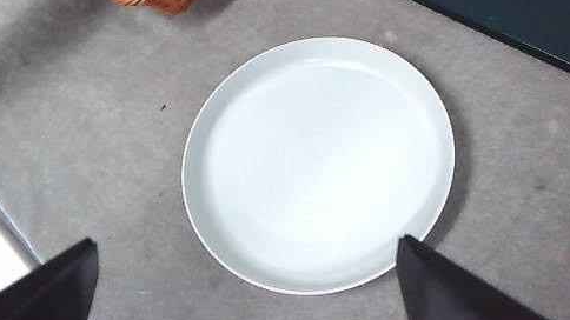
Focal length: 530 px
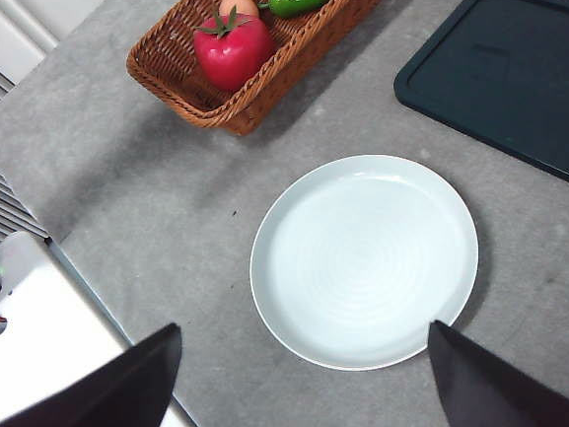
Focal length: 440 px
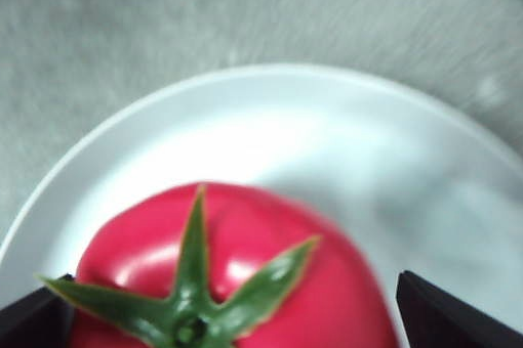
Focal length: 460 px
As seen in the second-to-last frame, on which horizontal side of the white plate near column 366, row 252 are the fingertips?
left
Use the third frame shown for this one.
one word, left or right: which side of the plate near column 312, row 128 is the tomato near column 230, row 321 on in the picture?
left
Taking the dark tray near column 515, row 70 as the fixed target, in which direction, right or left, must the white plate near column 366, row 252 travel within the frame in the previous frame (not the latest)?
right
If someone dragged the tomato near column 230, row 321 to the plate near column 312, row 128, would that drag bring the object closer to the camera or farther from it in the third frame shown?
farther
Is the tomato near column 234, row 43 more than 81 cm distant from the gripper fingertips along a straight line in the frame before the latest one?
no
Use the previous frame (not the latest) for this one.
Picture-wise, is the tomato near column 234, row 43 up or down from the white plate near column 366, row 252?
up
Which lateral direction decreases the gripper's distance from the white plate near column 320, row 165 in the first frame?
right
